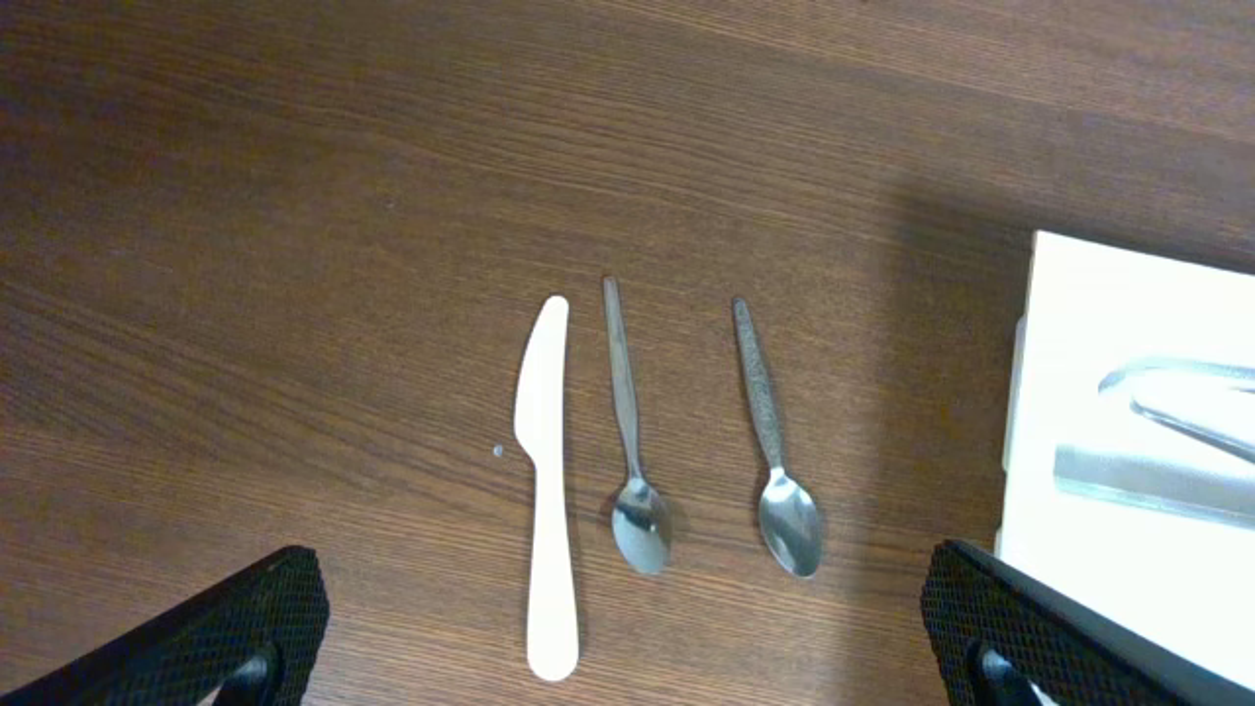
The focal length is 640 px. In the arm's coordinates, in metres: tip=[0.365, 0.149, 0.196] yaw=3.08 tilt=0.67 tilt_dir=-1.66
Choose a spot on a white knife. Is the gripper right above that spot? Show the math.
White knife: at (550, 489)
Where the gripper would land: (617, 520)
Offset right in the image ≈ -0.032 m
Offset up in the image ≈ 0.014 m
Image right, in the arm's axes = (cos(yaw), sin(yaw)) = (cos(3.08), sin(3.08)) = (-0.998, 0.062)
Image up, in the arm's axes = (-sin(yaw), cos(yaw)) = (-0.062, -0.998)
Move = offset right · image right + offset up · image up = -0.032 · (-0.998, 0.062) + 0.014 · (-0.062, -0.998) = (0.031, -0.016) m
New position = tip + move = (0.365, 0.149) + (0.031, -0.016) = (0.396, 0.133) m
Distance to move = √(0.031² + (-0.016)²) = 0.035 m
Lined up (within 0.02 m)? 0.035 ≥ 0.02, so no
